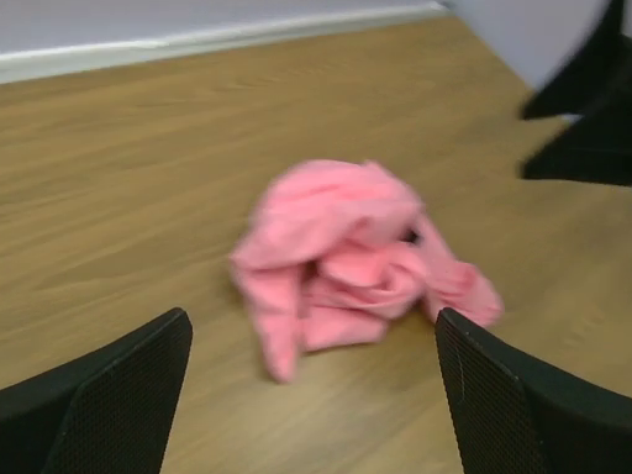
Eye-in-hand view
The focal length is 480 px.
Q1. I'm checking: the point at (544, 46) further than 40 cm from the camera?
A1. yes

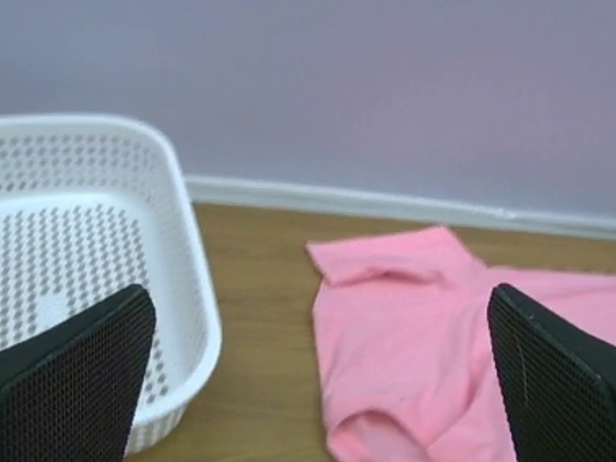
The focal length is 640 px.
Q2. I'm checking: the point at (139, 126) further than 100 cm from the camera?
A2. no

